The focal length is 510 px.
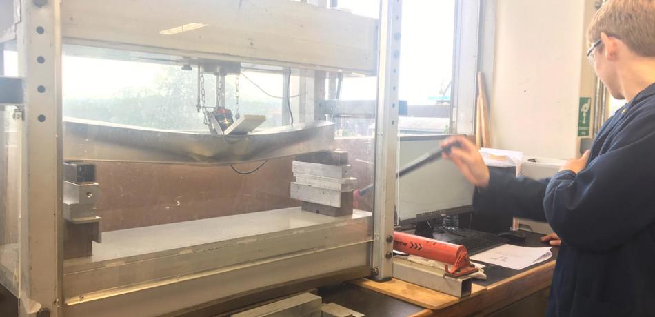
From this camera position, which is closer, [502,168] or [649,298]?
[649,298]

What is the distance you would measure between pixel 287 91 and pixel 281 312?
0.64 metres

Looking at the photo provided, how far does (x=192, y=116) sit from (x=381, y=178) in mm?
523

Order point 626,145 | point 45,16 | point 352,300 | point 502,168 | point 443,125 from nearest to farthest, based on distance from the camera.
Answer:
point 45,16 → point 626,145 → point 352,300 → point 502,168 → point 443,125

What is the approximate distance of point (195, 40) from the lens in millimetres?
1021

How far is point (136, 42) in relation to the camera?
95 centimetres

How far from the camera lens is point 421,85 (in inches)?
113

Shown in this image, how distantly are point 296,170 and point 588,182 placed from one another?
0.73 meters

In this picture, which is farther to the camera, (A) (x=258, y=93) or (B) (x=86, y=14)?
(A) (x=258, y=93)

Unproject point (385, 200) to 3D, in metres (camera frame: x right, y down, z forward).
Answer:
(0.16, 0.11, 1.40)

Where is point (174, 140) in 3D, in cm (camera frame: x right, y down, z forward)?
(-33, -4, 109)

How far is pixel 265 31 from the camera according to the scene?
1.12 metres

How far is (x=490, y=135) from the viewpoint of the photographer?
8.98 feet

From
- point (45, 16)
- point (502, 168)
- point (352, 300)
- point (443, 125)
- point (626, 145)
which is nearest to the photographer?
point (45, 16)

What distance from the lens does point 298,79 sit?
1.43 m

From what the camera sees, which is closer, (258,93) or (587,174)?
(587,174)

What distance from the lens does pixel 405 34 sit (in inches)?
104

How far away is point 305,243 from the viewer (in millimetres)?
1287

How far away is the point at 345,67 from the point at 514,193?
1.77 ft

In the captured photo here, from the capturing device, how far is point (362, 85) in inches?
55.7

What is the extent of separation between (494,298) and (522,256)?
44 centimetres

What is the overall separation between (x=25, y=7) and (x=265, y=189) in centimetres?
75

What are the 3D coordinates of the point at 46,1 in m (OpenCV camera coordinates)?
(-0.45, -0.25, 0.82)
